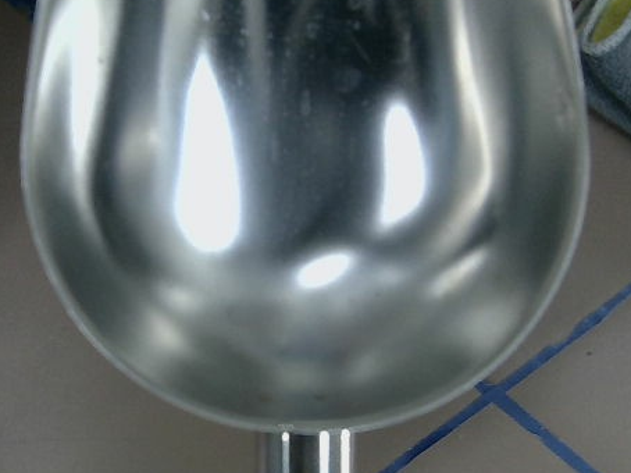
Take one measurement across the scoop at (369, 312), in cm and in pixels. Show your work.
Physical span ≈ 9.2 cm
Opposite edges: (70, 312), (541, 312)
Apparent span = 541 - 70 = 471 px
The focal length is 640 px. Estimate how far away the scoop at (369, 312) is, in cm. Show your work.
Distance = focal length * physical span / apparent span = 640 * 9.2 / 471 = 12.5 cm
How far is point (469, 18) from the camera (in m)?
0.121
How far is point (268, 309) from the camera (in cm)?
11.9
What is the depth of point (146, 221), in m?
0.121
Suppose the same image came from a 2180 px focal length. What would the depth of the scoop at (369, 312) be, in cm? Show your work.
Distance = focal length * physical span / apparent span = 2180 * 9.2 / 471 = 42.6 cm
